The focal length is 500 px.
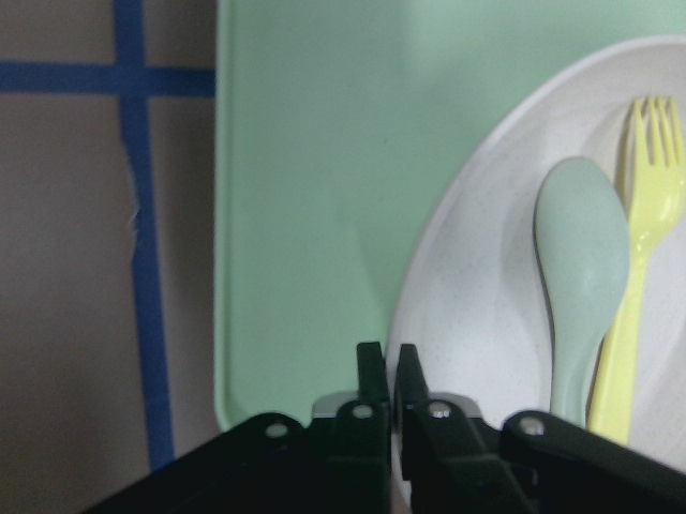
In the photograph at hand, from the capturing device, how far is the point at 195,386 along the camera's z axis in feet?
0.679

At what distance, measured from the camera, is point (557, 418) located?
108mm

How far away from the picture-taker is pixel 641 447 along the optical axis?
21.8cm

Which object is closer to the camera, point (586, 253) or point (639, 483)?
point (639, 483)

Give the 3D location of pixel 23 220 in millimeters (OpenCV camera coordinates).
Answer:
(-116, -12, 176)

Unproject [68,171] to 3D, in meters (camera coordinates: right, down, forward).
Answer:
(-0.101, -0.030, 0.179)

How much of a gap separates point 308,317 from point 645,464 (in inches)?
5.57

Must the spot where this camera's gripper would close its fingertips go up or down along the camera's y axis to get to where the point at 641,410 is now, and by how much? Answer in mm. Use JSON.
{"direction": "down", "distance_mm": 30}

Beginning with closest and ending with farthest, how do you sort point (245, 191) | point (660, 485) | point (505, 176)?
point (660, 485), point (505, 176), point (245, 191)

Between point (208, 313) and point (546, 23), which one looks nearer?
point (208, 313)

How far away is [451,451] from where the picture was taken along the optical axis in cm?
9.6

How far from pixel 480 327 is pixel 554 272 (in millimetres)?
31

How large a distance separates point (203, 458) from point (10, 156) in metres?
0.136

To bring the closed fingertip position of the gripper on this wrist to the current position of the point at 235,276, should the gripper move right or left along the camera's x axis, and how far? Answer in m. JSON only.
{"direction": "left", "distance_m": 0.058}

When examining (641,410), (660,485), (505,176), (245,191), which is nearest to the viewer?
(660,485)

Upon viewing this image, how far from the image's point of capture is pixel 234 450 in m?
0.100

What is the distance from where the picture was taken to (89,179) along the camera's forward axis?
181mm

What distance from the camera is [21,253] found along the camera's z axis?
177 millimetres

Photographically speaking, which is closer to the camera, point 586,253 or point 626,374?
point 586,253

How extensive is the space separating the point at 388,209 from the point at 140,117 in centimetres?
10.5

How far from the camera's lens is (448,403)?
11.7cm

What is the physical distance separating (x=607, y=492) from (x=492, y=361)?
9.4 cm

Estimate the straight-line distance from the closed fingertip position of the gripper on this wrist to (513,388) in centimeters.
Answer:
6.0

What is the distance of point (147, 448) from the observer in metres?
0.206

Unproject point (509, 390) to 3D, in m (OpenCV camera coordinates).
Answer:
(0.060, 0.051, 0.189)

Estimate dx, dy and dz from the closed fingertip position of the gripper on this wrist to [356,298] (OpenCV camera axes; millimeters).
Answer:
(-9, -20, 62)

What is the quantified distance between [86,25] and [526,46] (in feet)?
0.589
